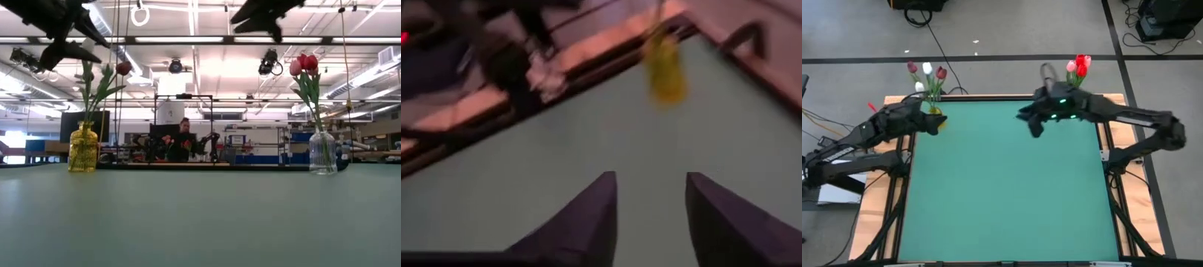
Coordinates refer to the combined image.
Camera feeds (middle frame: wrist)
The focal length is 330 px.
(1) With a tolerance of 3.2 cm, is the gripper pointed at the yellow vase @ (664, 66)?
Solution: nope
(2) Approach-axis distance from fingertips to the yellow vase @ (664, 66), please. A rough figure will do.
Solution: 43 cm from the fingertips.
